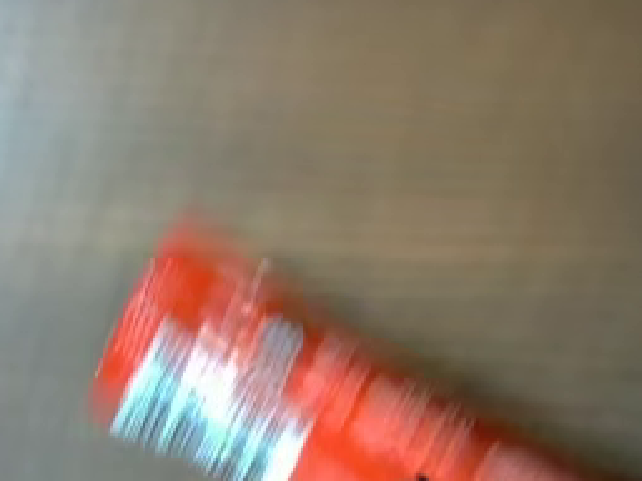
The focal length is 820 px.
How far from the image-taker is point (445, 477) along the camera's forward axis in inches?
5.85

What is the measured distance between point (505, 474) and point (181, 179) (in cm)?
7.9

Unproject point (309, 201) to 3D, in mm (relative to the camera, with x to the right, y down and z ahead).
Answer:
(-1, -7, 146)

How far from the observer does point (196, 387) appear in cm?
15.4

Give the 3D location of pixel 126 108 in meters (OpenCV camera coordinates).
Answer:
(-0.033, -0.023, 0.148)

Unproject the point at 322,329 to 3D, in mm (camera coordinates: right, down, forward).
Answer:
(1, 16, 149)

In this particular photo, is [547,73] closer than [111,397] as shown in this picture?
Yes

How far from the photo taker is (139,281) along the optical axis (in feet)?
0.50

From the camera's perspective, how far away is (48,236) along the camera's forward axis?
154 millimetres

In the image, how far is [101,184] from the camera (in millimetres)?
151

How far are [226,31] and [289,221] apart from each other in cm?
3.4

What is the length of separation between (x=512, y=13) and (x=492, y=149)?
0.077ft

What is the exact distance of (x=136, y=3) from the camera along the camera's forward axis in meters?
0.14

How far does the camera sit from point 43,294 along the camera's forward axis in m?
0.16

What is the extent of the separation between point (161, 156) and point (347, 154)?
0.03 metres

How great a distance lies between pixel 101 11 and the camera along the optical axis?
146 millimetres

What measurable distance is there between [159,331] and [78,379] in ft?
0.06

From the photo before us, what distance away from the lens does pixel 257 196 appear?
0.15 meters

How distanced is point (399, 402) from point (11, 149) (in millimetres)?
82
